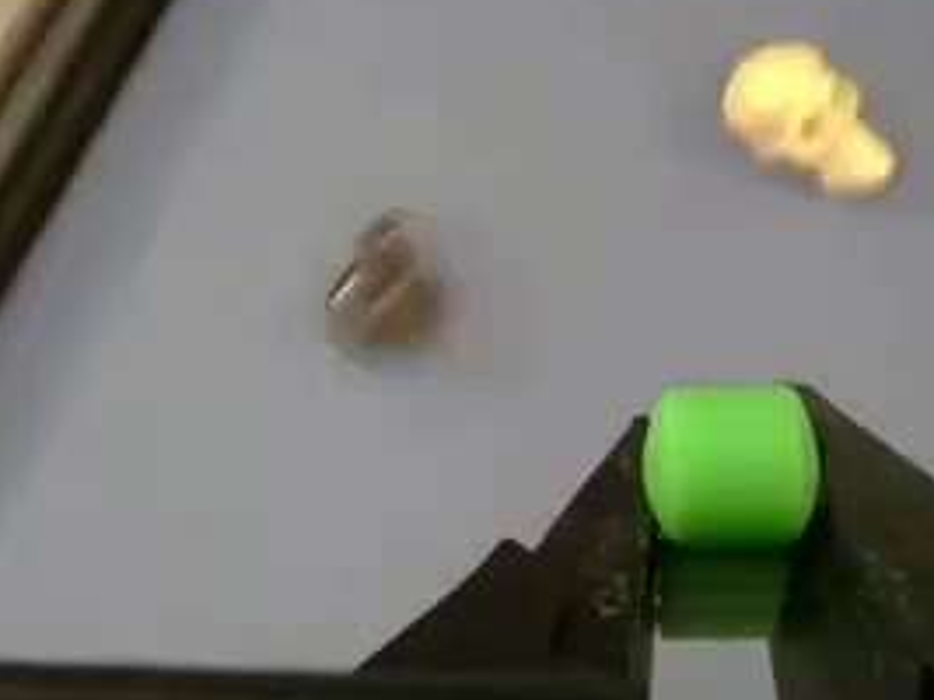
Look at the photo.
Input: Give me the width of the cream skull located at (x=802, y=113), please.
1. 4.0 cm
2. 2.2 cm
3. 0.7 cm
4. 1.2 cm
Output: 2
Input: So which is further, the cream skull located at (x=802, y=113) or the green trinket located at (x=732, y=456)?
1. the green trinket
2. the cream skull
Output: 2
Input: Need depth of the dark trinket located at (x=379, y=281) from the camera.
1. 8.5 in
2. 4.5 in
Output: 1
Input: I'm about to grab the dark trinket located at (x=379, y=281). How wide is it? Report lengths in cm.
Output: 2.1 cm.
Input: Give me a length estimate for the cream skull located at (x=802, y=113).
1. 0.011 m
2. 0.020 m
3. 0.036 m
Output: 3
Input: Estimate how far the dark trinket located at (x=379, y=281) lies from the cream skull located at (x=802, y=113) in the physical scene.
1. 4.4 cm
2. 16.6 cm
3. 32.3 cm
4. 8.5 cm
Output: 4
